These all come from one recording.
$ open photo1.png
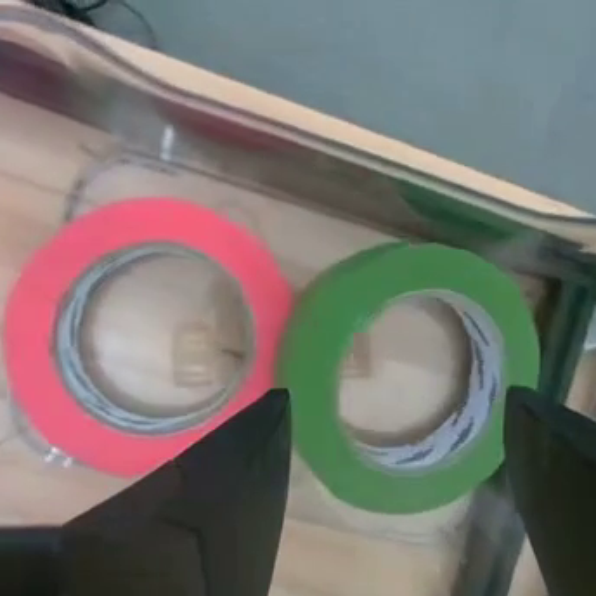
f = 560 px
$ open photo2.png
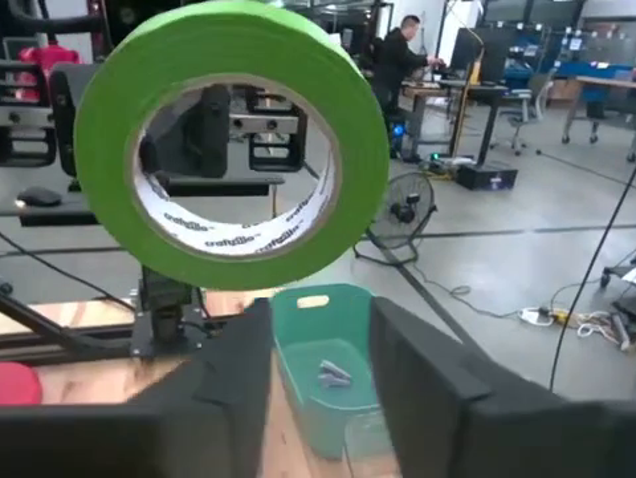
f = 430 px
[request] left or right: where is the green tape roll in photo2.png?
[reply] left
